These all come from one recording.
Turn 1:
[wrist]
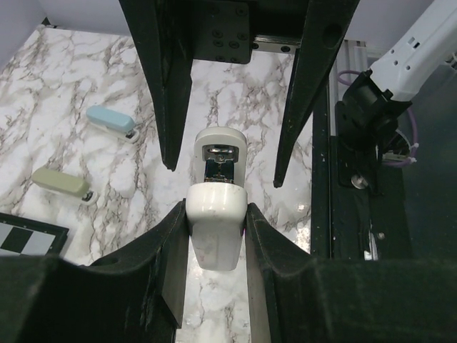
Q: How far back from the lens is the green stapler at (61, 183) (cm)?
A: 43.7 centimeters
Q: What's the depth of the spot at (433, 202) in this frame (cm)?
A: 47.3 centimeters
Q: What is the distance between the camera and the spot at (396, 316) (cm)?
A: 3.0 centimeters
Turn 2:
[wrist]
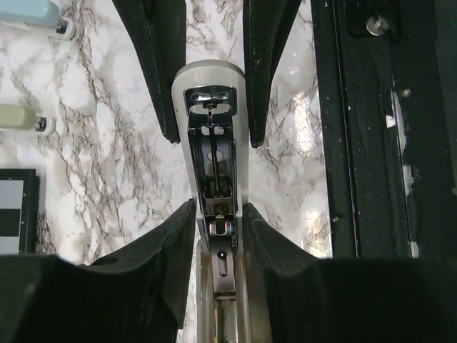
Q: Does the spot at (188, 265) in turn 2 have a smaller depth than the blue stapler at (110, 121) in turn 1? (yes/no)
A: yes
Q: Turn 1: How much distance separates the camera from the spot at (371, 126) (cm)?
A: 43.0 centimeters
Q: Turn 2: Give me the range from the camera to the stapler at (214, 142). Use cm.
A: 10.7 centimeters
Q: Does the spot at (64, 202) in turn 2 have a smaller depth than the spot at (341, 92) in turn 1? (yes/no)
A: yes
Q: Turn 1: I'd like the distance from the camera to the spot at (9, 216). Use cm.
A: 43.5 centimeters
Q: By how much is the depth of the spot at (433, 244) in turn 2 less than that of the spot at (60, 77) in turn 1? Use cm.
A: 27.8 centimeters
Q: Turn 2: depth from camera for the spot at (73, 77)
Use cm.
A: 38.6 centimeters
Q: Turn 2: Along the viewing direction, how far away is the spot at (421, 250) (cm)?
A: 34.5 centimeters
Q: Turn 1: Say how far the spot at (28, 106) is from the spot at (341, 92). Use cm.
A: 66.4 centimeters
